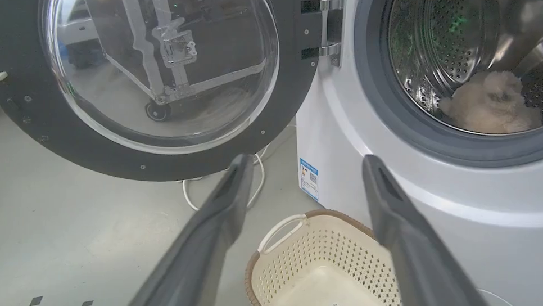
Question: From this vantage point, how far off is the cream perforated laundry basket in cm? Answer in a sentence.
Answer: By my estimate, the cream perforated laundry basket is 58.3 centimetres from the camera.

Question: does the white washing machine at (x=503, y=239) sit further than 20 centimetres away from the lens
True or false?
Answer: true

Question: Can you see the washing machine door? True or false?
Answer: true

